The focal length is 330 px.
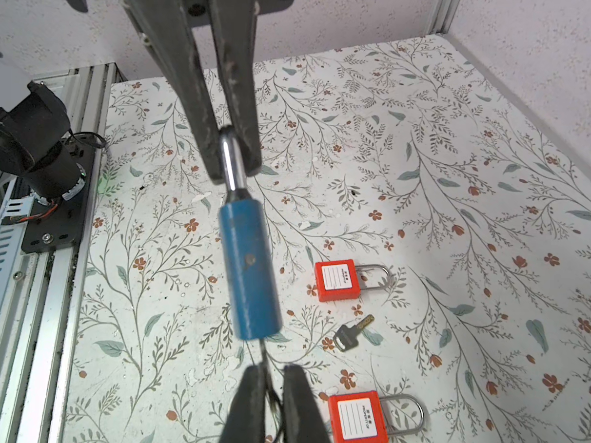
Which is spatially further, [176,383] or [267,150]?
[267,150]

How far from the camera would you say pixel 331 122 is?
1.813 feet

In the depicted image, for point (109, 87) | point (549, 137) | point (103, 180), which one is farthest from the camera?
point (109, 87)

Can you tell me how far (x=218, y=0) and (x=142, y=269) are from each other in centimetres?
37.2

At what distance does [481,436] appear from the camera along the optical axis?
326 millimetres

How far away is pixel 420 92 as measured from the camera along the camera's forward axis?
23.65 inches

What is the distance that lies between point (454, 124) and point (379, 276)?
310mm

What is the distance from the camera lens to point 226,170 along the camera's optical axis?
0.314 feet

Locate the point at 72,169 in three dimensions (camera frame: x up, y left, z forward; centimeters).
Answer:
(6.8, 31.1, 43.3)

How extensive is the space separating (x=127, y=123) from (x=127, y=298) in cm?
30.7

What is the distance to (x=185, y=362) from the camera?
0.347 m

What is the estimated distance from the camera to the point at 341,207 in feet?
1.505

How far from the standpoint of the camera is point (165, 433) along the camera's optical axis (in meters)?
0.314

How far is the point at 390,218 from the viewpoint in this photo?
452mm

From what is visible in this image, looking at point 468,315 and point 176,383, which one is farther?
point 468,315

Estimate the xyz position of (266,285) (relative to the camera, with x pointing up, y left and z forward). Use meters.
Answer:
(-0.016, 0.008, 0.090)

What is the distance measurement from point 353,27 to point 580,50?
0.406 metres

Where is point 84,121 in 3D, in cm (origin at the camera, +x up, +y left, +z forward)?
(16.6, 37.1, 54.1)

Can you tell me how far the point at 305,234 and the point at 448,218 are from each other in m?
0.195

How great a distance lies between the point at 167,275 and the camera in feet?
1.303

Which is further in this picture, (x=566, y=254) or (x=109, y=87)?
(x=109, y=87)

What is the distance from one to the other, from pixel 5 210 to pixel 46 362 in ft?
0.763

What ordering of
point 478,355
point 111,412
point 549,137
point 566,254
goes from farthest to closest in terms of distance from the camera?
1. point 549,137
2. point 566,254
3. point 478,355
4. point 111,412
